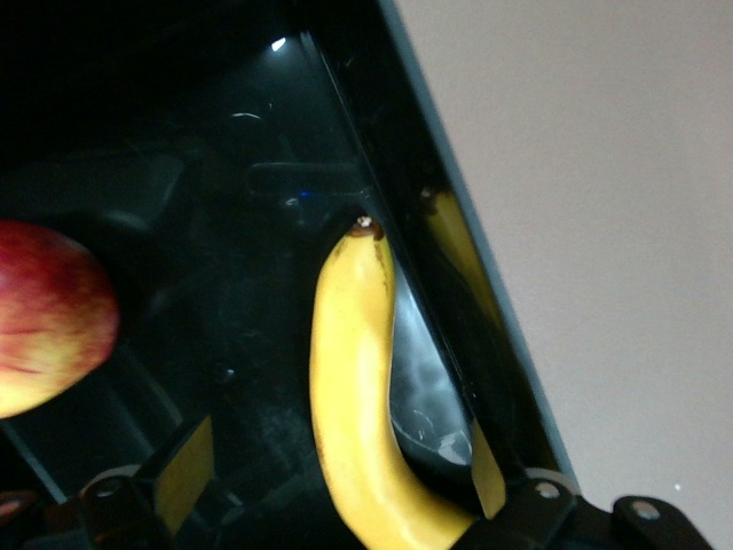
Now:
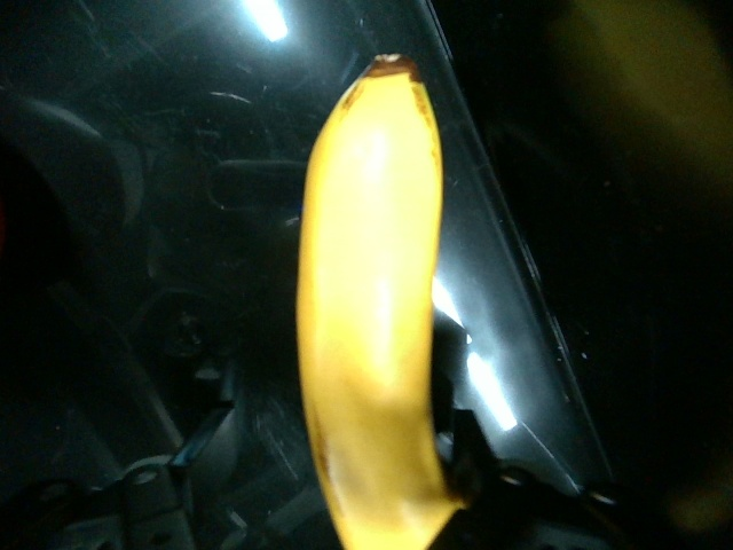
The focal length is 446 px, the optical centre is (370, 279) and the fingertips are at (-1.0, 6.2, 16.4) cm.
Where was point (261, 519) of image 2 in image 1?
[256, 498]
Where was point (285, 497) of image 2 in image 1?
[278, 481]
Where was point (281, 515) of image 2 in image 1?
[274, 494]
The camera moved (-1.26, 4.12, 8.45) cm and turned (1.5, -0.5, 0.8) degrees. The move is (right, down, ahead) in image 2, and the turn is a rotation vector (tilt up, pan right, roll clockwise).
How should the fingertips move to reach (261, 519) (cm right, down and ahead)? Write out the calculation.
Match in image 1: (256, 498)
Lens distortion: small
With the camera's turn undone = (256, 498) rotated by (-1.5, 0.5, -0.8) degrees = (262, 514)
Shift in y = 514 − 519 = -5 px, too small to triangulate
Depth ≈ 15.5 cm
Right of the camera = (x − centre x) × depth ÷ focal length = (261 − 370) × 15.5 ÷ 446 = -3.8 cm
Down from the camera = (y − centre y) × depth ÷ focal length = (519 − 279) × 15.5 ÷ 446 = 8.3 cm
Offset = (right, down, depth) − fingertips = (-3.8, 8.3, 15.5) − (-1.0, 6.2, 16.4) = (-2.8, 2.1, -0.9) cm
If I closed now, would that point be between the fingertips? no
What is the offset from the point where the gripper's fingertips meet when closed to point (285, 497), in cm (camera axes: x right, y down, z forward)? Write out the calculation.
Match in image 1: (278, 481)
Lens distortion: small
With the camera's turn undone = (278, 481) rotated by (-1.5, 0.5, -0.8) degrees = (284, 496)
Shift in x = 284 − 285 = -1 px, too small to triangulate
Depth ≈ 15.4 cm
Right of the camera = (x − centre x) × depth ÷ focal length = (285 − 370) × 15.4 ÷ 446 = -2.9 cm
Down from the camera = (y − centre y) × depth ÷ focal length = (497 − 279) × 15.4 ÷ 446 = 7.5 cm
Offset = (right, down, depth) − fingertips = (-2.9, 7.5, 15.4) − (-1.0, 6.2, 16.4) = (-1.9, 1.3, -1.0) cm
If I closed now, would that point be between the fingertips? maybe
